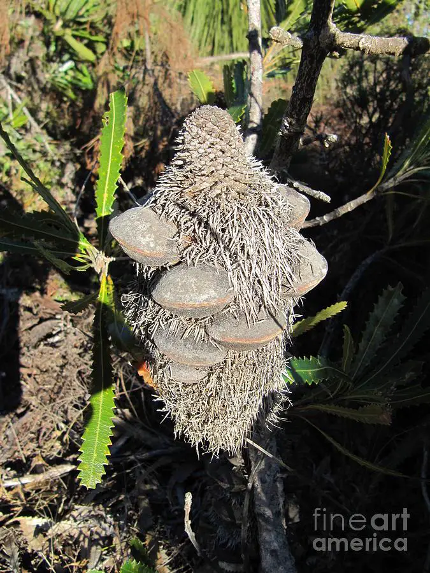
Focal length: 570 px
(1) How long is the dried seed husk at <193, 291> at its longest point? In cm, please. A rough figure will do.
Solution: 3 centimeters.
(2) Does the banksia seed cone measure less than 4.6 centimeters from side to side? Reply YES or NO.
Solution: NO.
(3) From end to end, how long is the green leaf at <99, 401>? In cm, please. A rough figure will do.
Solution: 10 centimeters.
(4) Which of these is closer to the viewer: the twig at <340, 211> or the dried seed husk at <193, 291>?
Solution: The dried seed husk.
